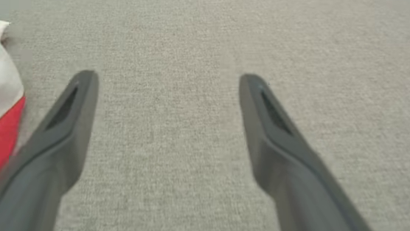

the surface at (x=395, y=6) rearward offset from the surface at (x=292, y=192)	29 centimetres
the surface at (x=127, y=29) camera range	29 centimetres
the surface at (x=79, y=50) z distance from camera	27 centimetres
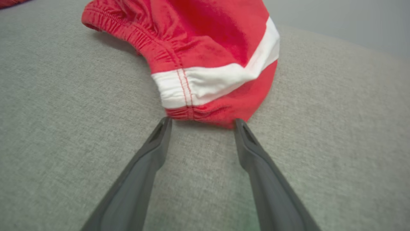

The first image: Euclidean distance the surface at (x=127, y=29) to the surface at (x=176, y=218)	18 centimetres
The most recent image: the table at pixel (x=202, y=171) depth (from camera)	9 centimetres
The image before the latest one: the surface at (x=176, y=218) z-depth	17 centimetres
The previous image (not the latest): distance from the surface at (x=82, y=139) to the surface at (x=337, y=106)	19 centimetres
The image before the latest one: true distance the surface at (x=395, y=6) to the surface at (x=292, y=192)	36 centimetres
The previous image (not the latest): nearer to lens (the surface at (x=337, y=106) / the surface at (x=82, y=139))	The surface at (x=82, y=139)
